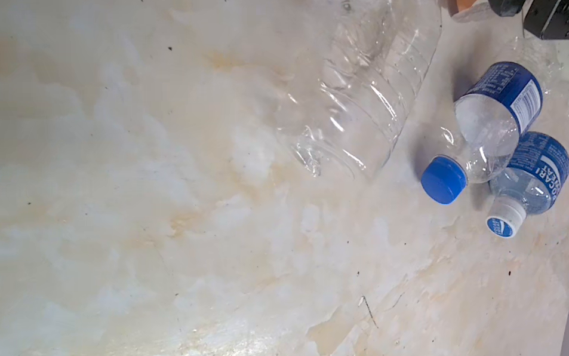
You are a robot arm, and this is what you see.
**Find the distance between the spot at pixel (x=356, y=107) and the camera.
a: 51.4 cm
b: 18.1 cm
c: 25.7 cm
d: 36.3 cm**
c

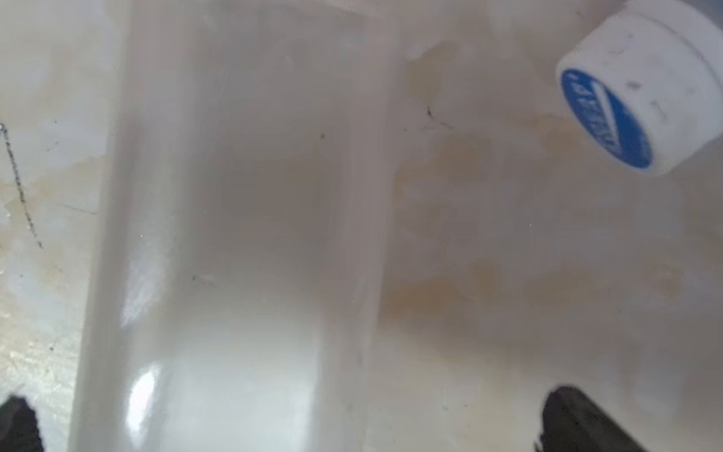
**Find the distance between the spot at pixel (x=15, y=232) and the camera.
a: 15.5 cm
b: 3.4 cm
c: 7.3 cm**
a

